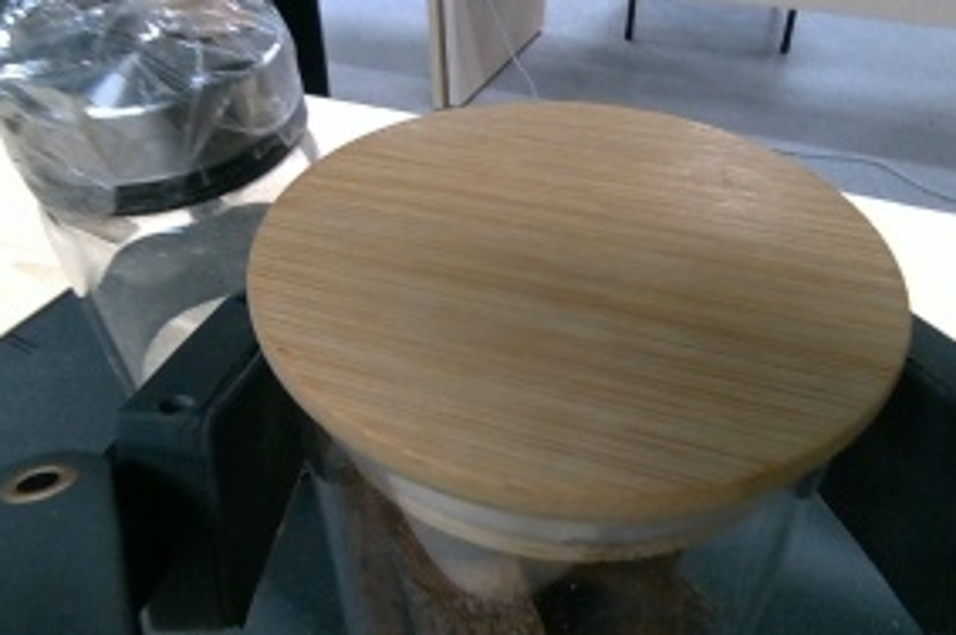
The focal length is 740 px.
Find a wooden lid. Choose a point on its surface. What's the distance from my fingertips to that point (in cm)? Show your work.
Where the fingertips would meet: at (540, 317), depth ~ 11.2 cm
Wooden lid: at (579, 309), depth ~ 6.0 cm
Forward = object depth - fingertip depth = 6.0 - 11.2 = -5.2 cm
Right of the fingertips ~ -0.1 cm
Down from the fingertips ~ -0.4 cm
Straight-line distance = sqrt(forward**2 + right**2 + down**2) = sqrt((-5.2)**2 + (-0.1)**2 + (-0.4)**2) = 5.2 cm
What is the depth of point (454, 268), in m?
0.064
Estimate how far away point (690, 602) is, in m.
0.062
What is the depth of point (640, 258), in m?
0.065
